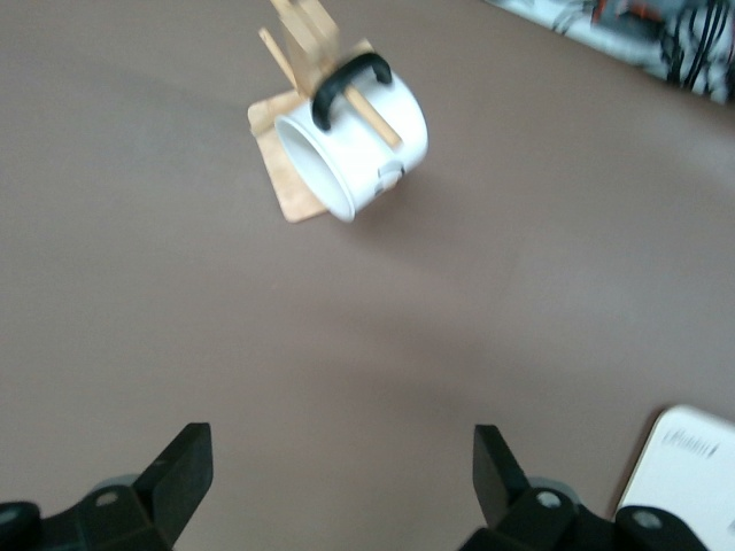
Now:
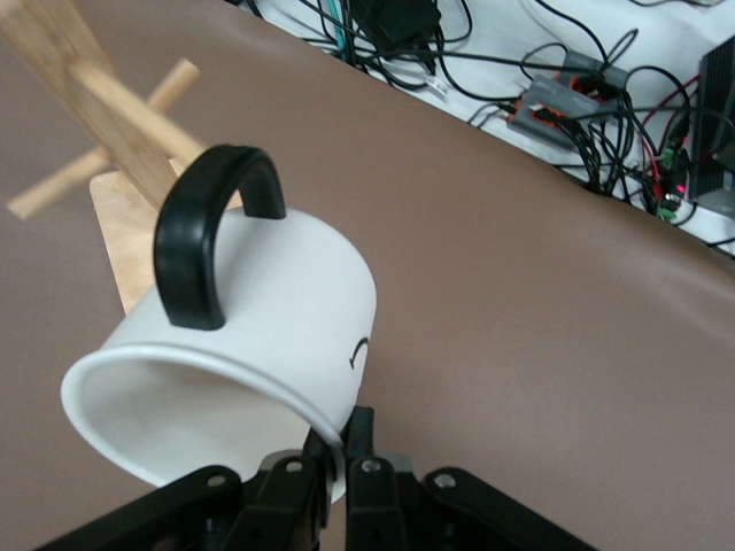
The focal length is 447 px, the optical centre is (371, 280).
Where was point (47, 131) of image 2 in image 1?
[211, 69]
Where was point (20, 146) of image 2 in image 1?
[195, 83]
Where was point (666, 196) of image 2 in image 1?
out of view
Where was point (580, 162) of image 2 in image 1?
[661, 57]
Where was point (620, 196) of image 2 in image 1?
[700, 90]
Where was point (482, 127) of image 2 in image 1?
[567, 33]
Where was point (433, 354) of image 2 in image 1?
[513, 236]
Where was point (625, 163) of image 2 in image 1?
[711, 53]
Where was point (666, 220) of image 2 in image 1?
out of view
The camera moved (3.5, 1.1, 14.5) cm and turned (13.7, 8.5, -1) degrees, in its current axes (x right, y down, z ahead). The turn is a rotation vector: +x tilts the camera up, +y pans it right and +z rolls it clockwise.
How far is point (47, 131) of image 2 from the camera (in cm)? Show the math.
Same point in image 1: (211, 69)
Lens distortion: small
Corrected for the turn = (211, 69) rotated by (-13.7, -8.5, 1) degrees = (151, 177)
Shift in x = 151 - 47 = 104 px
Pixels from centre = 151 - 371 = -220 px
Depth = (focal length * move right - pixels from centre * move ahead) / shift = (447 * 3.5 - (-220) * 14.5) / 104 = (1564.5 - (-3190)) / 104 = 4754.5 / 104 = 45.7 cm
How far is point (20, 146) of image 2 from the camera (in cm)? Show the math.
Same point in image 1: (195, 83)
Lens distortion: small
Corrected for the turn = (195, 83) rotated by (-13.7, -8.5, 1) degrees = (133, 188)
Shift in x = 133 - 20 = 113 px
Pixels from centre = 133 - 371 = -238 px
Depth = (focal length * move right - pixels from centre * move ahead) / shift = (447 * 3.5 - (-238) * 14.5) / 113 = (1564.5 - (-3451)) / 113 = 5015.5 / 113 = 44.4 cm
